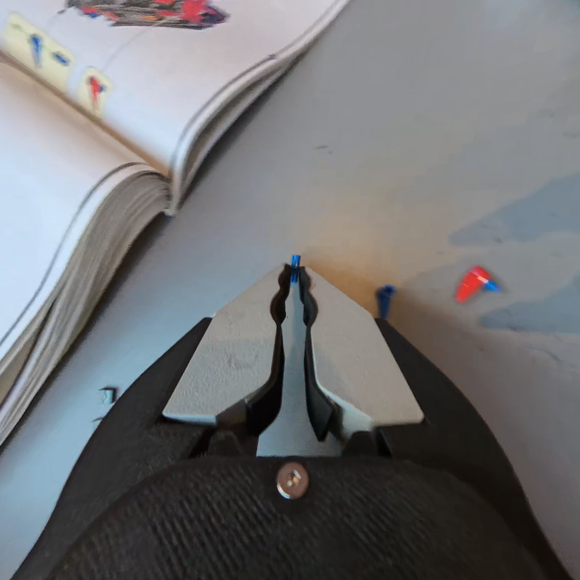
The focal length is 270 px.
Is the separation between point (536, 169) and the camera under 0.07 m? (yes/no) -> No
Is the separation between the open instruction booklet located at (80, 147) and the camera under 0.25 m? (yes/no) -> Yes
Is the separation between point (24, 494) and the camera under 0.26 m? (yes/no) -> Yes
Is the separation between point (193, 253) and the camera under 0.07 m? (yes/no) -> No
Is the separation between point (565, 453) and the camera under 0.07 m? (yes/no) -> No
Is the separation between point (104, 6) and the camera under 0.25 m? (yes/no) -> Yes
